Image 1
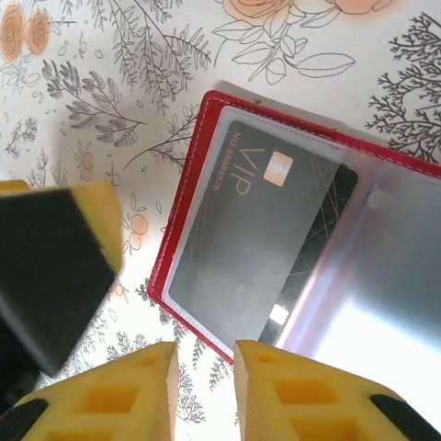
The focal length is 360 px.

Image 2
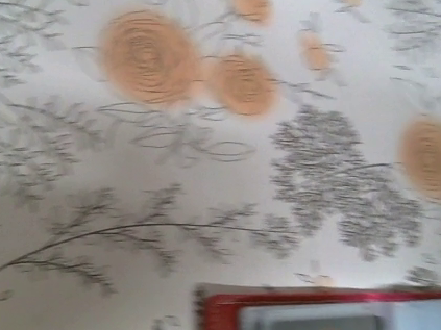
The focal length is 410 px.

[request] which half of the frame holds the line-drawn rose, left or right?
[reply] left
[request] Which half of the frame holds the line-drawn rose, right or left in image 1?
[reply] left
